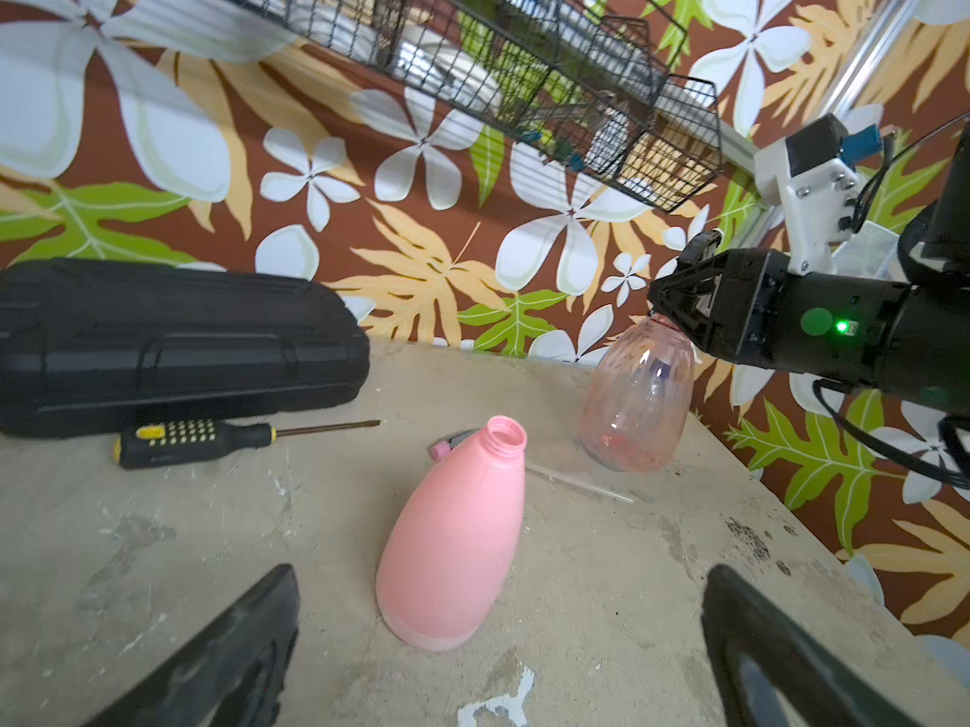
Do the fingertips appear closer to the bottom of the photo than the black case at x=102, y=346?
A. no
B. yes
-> B
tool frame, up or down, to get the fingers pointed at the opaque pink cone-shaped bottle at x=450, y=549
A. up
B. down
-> B
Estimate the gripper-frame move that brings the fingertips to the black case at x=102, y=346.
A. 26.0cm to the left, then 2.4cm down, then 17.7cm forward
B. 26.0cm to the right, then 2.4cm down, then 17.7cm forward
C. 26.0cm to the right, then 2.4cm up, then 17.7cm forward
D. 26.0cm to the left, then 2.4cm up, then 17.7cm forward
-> A
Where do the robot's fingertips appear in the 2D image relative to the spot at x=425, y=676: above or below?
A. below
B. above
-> B
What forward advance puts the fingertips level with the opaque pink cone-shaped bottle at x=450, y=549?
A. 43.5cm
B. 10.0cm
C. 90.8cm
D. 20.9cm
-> B
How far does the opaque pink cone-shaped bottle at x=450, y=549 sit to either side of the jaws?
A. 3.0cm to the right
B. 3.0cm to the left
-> B
